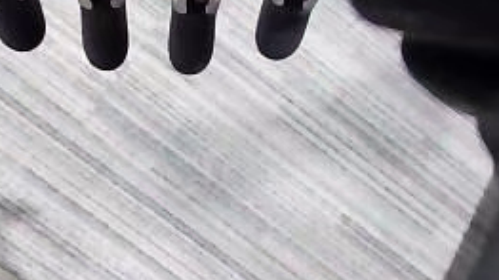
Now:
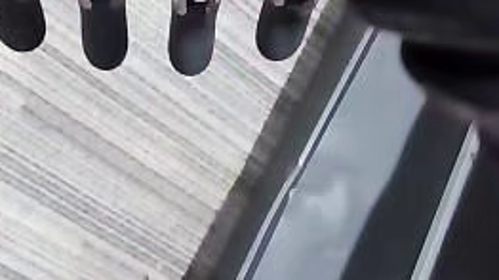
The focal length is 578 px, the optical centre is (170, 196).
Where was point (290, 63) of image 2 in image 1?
[450, 258]
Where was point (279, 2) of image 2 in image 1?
on the gripper
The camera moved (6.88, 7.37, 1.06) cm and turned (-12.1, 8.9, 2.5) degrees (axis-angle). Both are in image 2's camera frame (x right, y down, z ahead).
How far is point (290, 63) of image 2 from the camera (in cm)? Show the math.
Same point in image 1: (450, 258)
Lens distortion: small
Corrected for the turn = (450, 258) rotated by (12.1, -8.9, -2.5) degrees = (346, 126)
Parallax in y = 126 - 63 = 63 px
Pixels from centre = 126 - 196 = -70 px
Depth = (focal length * move down - pixels from centre * move ahead) / parallax = (578 * 7.37 - (-70) * 1.06) / 63 = (4259.86 - (-74.2)) / 63 = 4334.06 / 63 = 68.8 cm
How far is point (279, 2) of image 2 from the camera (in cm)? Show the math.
Same point in image 1: it moves with the camera, so can't triangulate
Estimated depth ~ 14.9 cm
